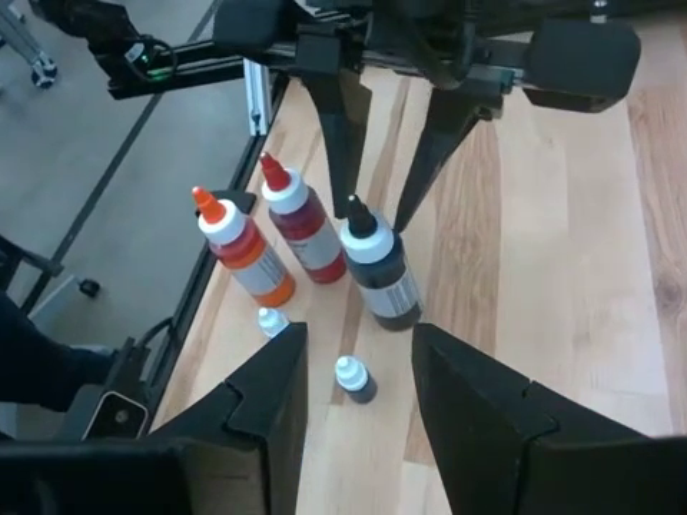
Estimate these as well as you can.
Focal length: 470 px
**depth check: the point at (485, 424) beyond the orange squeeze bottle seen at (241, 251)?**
No.

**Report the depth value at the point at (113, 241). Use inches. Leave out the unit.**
71.1

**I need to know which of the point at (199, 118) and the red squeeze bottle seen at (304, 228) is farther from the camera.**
point at (199, 118)

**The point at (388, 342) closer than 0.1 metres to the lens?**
No.

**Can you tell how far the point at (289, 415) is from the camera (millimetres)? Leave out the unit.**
76

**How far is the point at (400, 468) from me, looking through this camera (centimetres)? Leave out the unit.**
26.9

